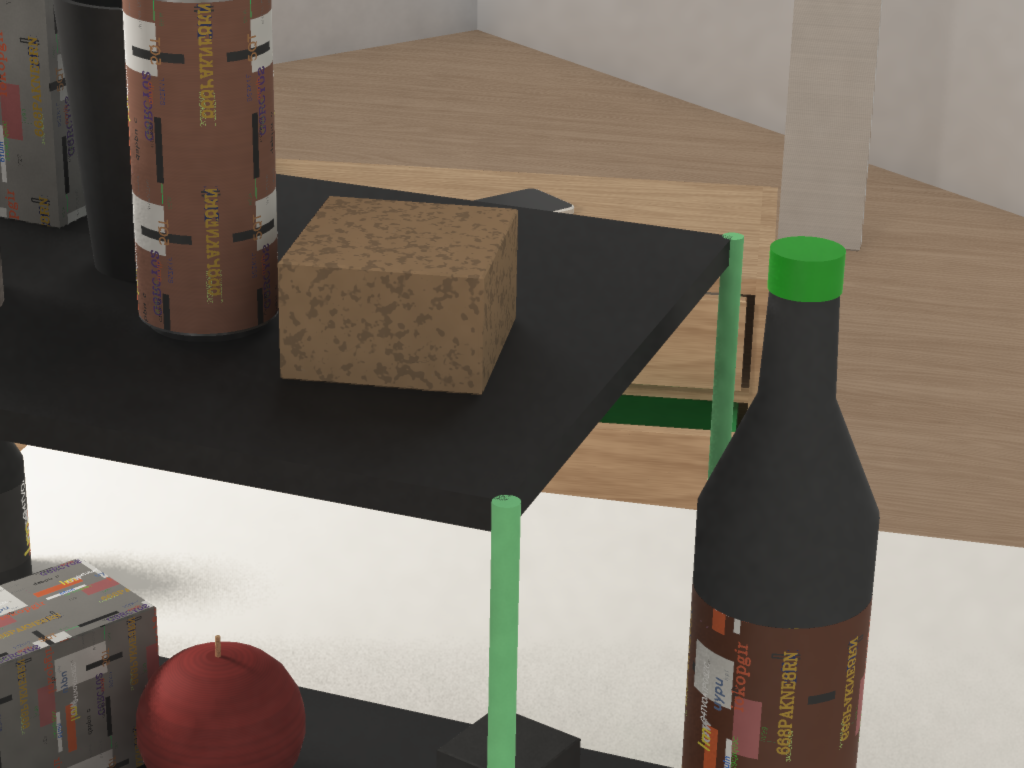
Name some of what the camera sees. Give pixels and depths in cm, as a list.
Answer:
- box (398, 295): 76.5 cm

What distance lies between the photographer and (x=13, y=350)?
80.5cm

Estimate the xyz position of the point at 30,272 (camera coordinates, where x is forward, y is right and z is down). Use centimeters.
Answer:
(88.1, -19.4, -4.5)

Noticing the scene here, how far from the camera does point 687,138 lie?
415.0cm

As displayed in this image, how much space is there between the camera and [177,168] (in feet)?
2.578

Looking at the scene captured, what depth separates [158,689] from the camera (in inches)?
38.92

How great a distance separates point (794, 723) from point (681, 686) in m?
0.230

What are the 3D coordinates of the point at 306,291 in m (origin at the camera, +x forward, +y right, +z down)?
(0.770, -0.072, -0.033)

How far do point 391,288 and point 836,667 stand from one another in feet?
0.897

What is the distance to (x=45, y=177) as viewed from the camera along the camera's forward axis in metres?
0.922

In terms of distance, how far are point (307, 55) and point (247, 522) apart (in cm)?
342.9

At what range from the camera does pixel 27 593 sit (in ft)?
3.361

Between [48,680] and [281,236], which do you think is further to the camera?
[48,680]

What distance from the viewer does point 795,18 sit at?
3.454 m

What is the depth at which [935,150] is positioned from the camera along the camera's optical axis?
3.887m

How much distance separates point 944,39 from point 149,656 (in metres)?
3.025

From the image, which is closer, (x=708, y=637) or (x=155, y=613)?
(x=708, y=637)
